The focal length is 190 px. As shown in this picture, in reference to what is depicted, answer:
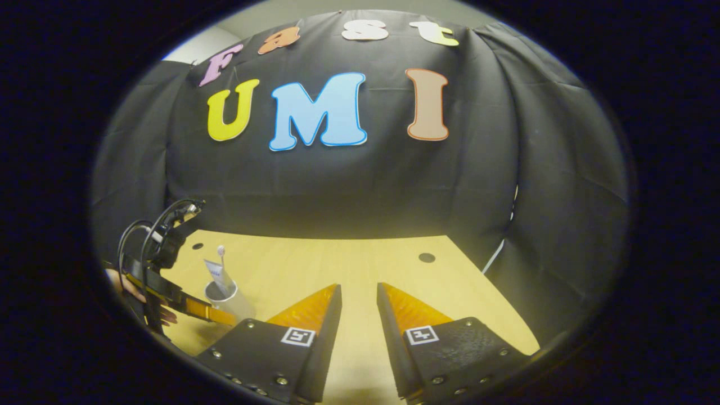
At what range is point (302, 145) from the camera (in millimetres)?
552

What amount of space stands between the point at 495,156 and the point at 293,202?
29.67 inches

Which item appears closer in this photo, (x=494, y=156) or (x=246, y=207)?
(x=494, y=156)

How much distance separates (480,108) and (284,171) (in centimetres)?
75.8

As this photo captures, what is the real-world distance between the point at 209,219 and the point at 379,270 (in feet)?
2.624

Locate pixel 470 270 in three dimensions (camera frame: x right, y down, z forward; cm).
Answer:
(30.0, 19.3, 39.8)

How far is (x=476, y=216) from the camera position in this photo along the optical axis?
57.6 centimetres

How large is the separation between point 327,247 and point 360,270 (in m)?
0.176

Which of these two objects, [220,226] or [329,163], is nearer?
[329,163]

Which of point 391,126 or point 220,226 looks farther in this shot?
point 220,226

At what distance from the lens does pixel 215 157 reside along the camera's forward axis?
0.560 metres

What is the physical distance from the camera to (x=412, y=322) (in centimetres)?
7.9

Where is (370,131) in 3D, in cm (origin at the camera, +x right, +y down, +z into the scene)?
(3.3, -27.0, 51.9)

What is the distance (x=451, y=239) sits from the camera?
2.048 feet

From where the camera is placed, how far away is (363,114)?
50.1 centimetres

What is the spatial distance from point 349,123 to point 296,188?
304 millimetres

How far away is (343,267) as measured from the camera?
1.432 ft

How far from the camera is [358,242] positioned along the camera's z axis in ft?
1.981

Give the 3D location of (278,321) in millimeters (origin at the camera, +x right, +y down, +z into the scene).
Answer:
(-48, 75, 78)

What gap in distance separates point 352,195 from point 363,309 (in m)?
0.398

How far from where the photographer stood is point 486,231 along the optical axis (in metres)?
0.585
